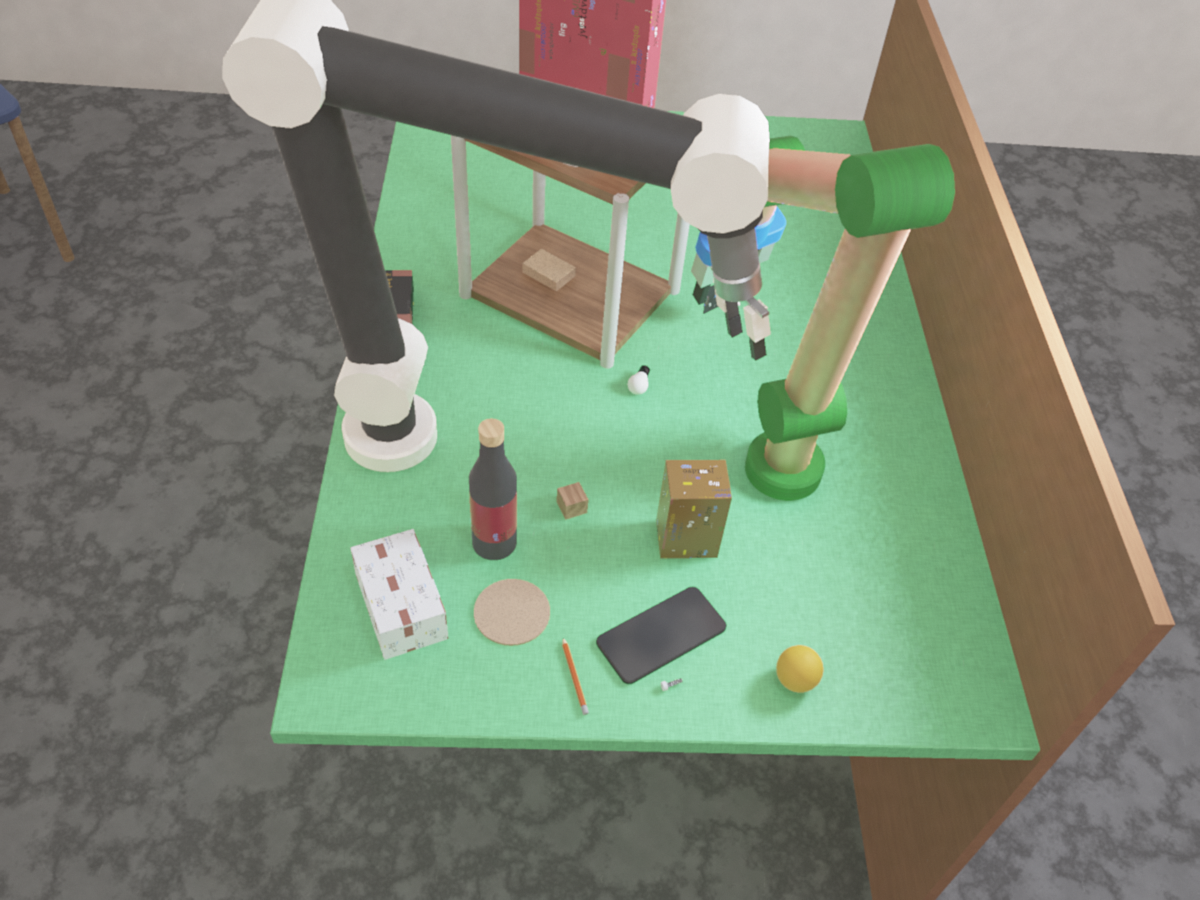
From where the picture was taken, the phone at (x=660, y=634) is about 1.38 m away.
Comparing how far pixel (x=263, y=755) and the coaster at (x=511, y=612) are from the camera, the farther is pixel (x=263, y=755).
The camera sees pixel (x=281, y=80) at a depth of 1.09 m.
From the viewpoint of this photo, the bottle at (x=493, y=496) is 1.34 m away.
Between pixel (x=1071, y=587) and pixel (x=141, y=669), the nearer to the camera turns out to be pixel (x=1071, y=587).
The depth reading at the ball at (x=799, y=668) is 1.31 m.
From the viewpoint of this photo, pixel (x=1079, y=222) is 3.28 m away.
